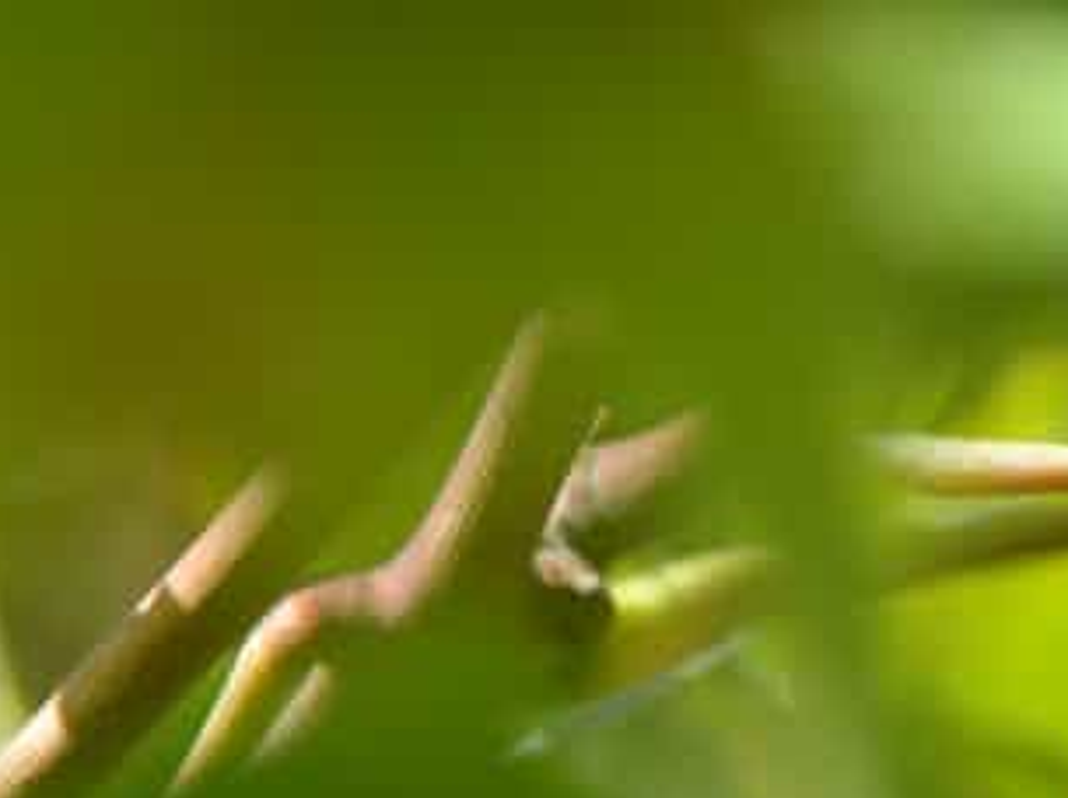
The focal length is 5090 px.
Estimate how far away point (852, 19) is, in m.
0.224
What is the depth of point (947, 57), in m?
0.222
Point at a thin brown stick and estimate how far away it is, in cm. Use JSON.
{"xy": [393, 575], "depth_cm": 35.6}
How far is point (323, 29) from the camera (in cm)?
22.9
